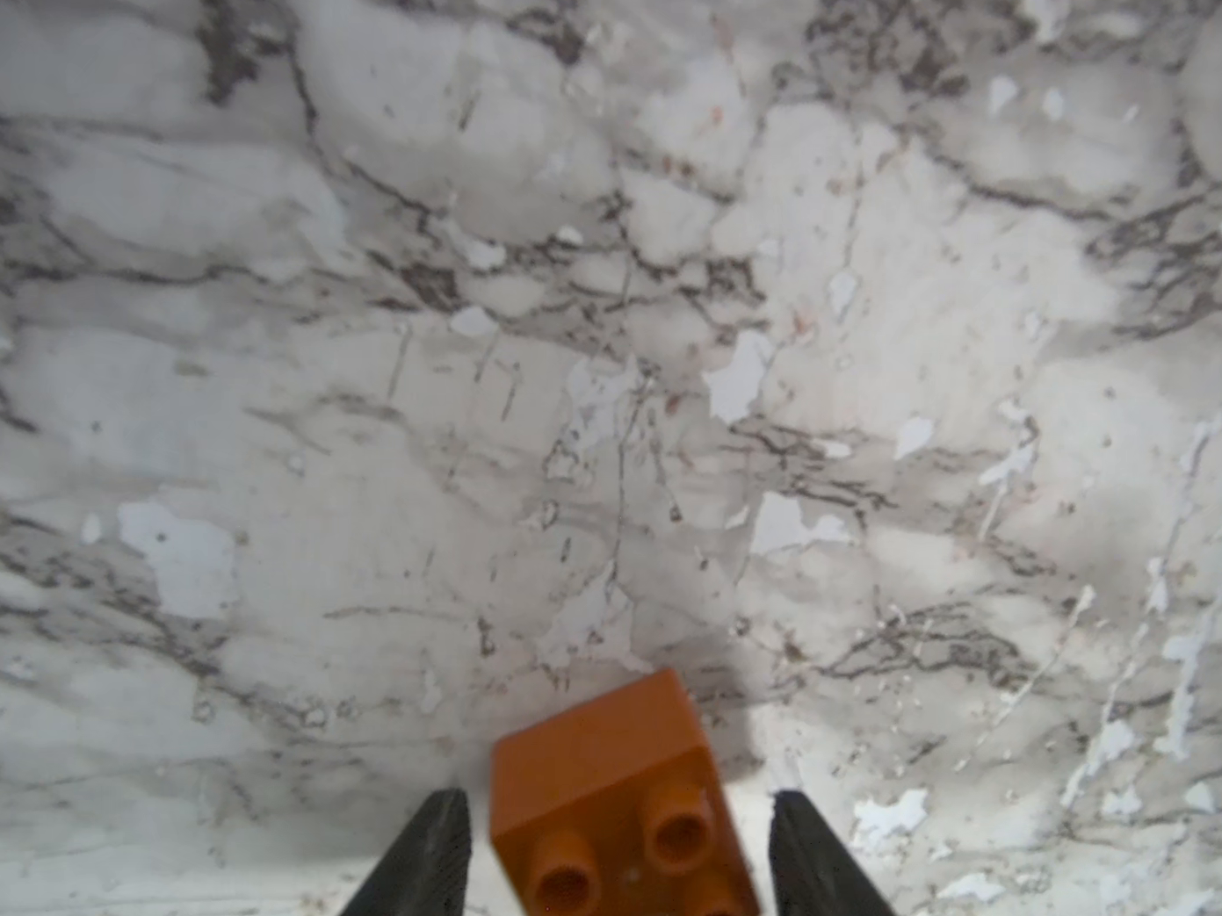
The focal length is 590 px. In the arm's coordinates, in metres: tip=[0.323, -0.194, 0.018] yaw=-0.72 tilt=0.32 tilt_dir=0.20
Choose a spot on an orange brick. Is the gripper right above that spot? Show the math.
Orange brick: at (620, 845)
Spot straight below the gripper: (609, 814)
Error right in the picture: about -0.002 m
Error up in the picture: about 0.008 m, after correcting for the viewing angle (in raw pixels, the point is below the landing spot)
Picture right, in the arm's axes = (cos(yaw), sin(yaw)) = (cos(-0.72), sin(-0.72)) = (0.752, -0.659)
Picture up, in the arm's axes = (-sin(yaw), cos(yaw)) = (0.659, 0.752)
Move = error right * picture right + error up * picture up = -0.002 * (0.752, -0.659) + 0.008 * (0.659, 0.752) = (0.004, 0.007) m
New position = tip + move = (0.323, -0.194) + (0.004, 0.007) = (0.327, -0.187) m
Length of the move = sqrt(0.004^2 + 0.007^2) = 0.008 m
Lined up (within 0.02 m)? 0.008 < 0.02, so yes
